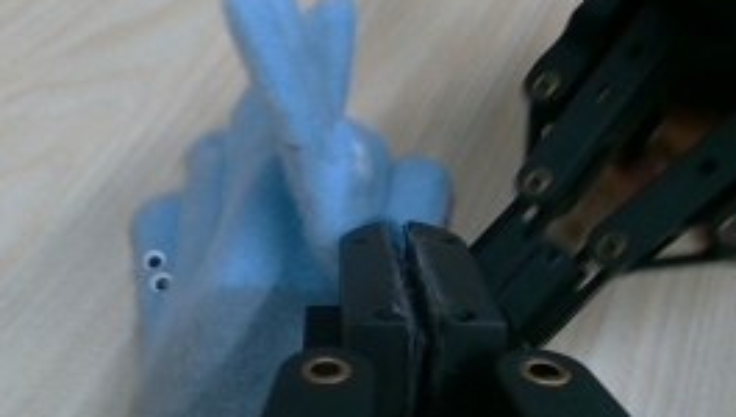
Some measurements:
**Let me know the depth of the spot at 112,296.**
Roughly 14.5 centimetres from the viewpoint.

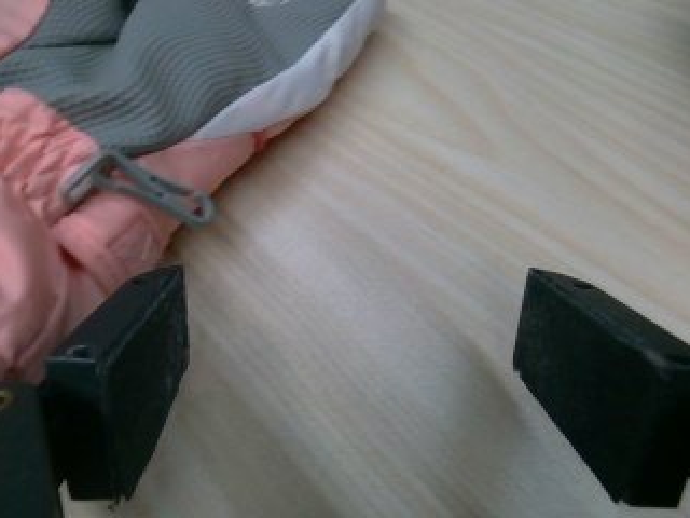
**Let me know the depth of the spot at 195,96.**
Roughly 11.3 centimetres from the viewpoint.

